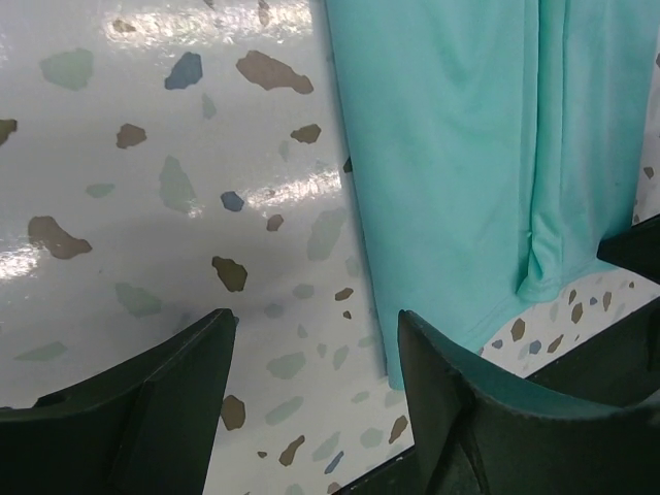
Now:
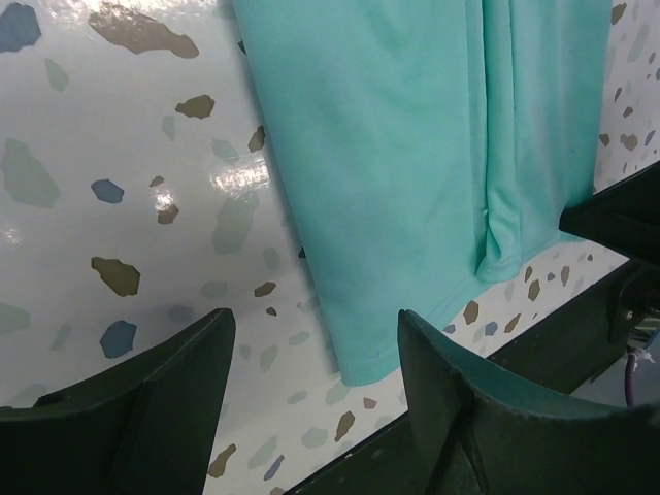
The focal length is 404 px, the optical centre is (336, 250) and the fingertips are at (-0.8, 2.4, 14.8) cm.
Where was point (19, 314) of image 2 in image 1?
[153, 300]
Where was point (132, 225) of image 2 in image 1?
[246, 231]
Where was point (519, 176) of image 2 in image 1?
[562, 204]
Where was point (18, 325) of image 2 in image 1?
[152, 310]
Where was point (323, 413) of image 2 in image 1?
[381, 414]
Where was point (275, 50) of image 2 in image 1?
[362, 81]
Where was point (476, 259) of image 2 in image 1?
[518, 279]
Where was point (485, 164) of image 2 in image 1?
[531, 190]
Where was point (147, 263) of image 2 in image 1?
[254, 264]
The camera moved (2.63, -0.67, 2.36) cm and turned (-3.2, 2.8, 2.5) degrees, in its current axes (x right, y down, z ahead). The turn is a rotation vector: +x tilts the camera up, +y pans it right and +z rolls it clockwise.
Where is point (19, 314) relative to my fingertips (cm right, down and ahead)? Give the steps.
Same point in image 1: (153, 300)
Lens distortion: small
With the camera's turn undone = (153, 300) rotated by (3.2, -2.8, -2.5) degrees = (132, 287)
Shift in x = 132 − 19 = 113 px
Pixels from centre = 132 − 336 = -204 px
Depth = (focal length × move right − pixels from centre × move ahead) / shift = (404 × 2.63 − (-204) × 2.36) / 113 = (1062.52 − (-481.44)) / 113 = 1543.96 / 113 = 13.7 cm
Right of the camera ≈ -11.0 cm
Down from the camera ≈ 2.2 cm
Offset = (right, down, depth) − fingertips = (-11.0, 2.2, 13.7) − (-0.8, 2.4, 14.8) = (-10.2, -0.2, -1.1) cm
Would the fingertips close on that exact spot? no
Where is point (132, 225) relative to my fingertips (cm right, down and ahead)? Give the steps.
Same point in image 1: (246, 231)
Lens distortion: small
With the camera's turn undone = (246, 231) rotated by (3.2, -2.8, -2.5) degrees = (223, 212)
Shift in x = 223 − 132 = 91 px
Pixels from centre = 223 − 336 = -113 px
Depth = (focal length × move right − pixels from centre × move ahead) / shift = (404 × 2.63 − (-113) × 2.36) / 91 = (1062.52 − (-266.68)) / 91 = 1329.2 / 91 = 14.6 cm
Right of the camera = (x − centre x) × depth / focal length = (132 − 336) × 14.6 / 404 = -7.4 cm
Down from the camera = (y − centre y) × depth / focal length = (225 − 250) × 14.6 / 404 = -0.9 cm
Offset = (right, down, depth) − fingertips = (-7.4, -0.9, 14.6) − (-0.8, 2.4, 14.8) = (-6.6, -3.3, -0.2) cm
Would the fingertips close on that exact spot? no
